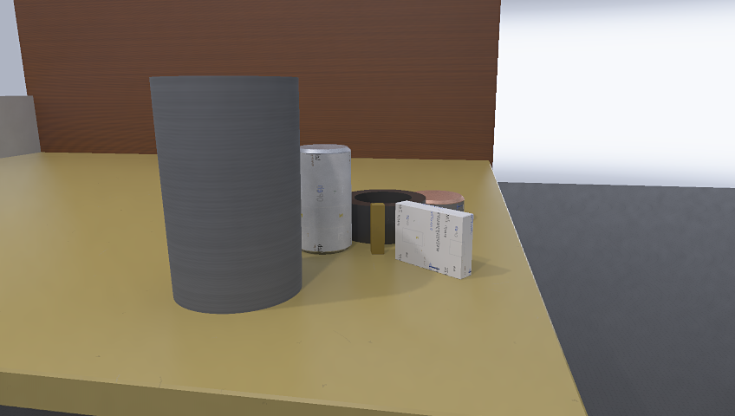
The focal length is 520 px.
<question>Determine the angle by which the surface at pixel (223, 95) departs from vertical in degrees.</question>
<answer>0</answer>
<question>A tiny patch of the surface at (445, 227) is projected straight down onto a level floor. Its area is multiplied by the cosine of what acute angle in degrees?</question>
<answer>90</answer>
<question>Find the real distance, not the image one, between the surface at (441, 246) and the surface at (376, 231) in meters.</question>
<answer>0.093</answer>
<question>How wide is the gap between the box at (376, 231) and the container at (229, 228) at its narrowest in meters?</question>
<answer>0.103</answer>
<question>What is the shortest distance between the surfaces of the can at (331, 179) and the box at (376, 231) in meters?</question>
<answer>0.026</answer>
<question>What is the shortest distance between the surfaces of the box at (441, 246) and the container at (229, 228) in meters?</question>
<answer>0.115</answer>
